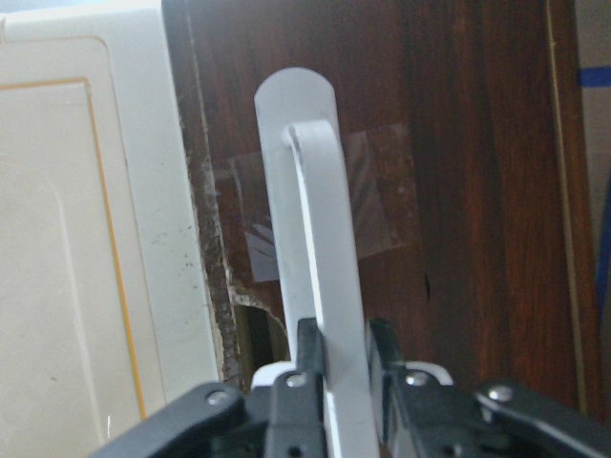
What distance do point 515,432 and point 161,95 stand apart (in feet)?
0.674

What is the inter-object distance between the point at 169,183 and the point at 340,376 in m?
0.133

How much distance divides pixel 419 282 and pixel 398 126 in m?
0.082

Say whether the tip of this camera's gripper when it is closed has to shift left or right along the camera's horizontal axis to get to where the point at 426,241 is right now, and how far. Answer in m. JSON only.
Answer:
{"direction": "right", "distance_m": 0.048}

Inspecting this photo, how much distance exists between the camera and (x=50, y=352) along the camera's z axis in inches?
8.87

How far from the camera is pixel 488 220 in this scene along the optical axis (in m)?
0.234

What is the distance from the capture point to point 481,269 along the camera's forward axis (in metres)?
0.235

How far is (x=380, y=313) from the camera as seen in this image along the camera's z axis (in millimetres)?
234

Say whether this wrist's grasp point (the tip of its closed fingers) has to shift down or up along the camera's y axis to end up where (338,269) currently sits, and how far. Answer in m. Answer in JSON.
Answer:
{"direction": "up", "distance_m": 0.025}

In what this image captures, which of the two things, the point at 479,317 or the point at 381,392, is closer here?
the point at 381,392

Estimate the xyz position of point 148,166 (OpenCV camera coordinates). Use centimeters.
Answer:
(-8.3, -3.1, 22.4)

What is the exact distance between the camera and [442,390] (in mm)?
104

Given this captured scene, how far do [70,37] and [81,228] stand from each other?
3.69 inches

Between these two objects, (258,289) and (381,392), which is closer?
(381,392)

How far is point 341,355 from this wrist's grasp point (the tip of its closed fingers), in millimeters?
13

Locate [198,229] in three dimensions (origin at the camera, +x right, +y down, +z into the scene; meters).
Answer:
(-0.057, 0.001, 0.224)

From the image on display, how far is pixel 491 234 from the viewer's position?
9.23 inches

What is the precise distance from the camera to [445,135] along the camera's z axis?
0.756 feet

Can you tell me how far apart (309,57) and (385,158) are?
63 mm

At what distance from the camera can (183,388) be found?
232 millimetres

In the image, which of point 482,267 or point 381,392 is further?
point 482,267

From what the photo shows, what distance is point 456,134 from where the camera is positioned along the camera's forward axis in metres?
0.231

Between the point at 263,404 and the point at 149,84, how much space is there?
178 mm

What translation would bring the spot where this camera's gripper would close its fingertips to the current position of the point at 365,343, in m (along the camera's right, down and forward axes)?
(0.006, 0.000, -0.010)

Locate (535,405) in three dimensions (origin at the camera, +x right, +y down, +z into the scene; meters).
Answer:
(0.048, 0.039, 0.097)
